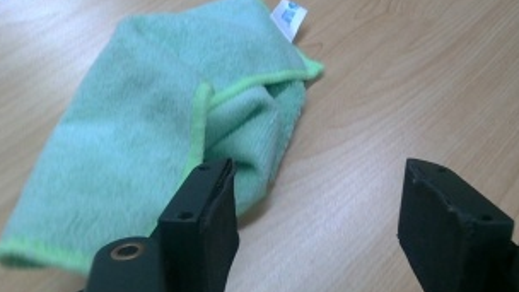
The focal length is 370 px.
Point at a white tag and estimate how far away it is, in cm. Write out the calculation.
Location: (291, 14)
Opposite edges: (271, 12), (299, 25)
Apparent size = √((299 - 271)² + (25 - 12)²) = 31 px
Actual size ≈ 2.1 cm
Distance from the camera = focal length · actual size / apparent size = 370 · 2.1 / 31 = 25.1 cm
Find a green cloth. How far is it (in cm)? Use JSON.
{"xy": [139, 132], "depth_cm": 16.5}
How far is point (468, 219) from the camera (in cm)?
7.7
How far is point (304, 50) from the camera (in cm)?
25.7
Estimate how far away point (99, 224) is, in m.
0.14
